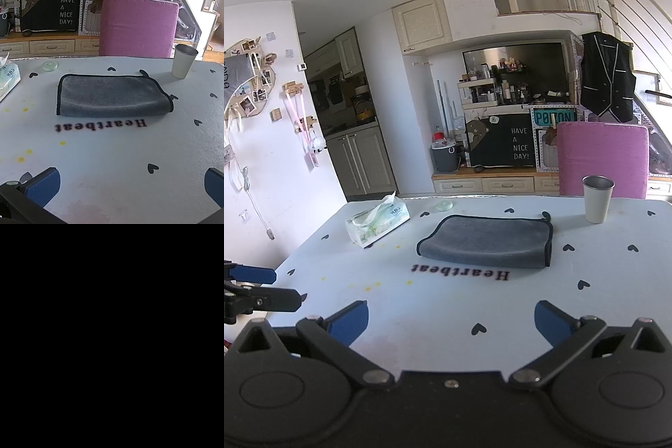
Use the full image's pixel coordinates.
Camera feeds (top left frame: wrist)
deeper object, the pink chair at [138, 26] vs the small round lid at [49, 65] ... pink chair
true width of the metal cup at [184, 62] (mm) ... 66
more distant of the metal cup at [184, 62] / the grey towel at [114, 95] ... metal cup
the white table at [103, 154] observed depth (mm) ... 458
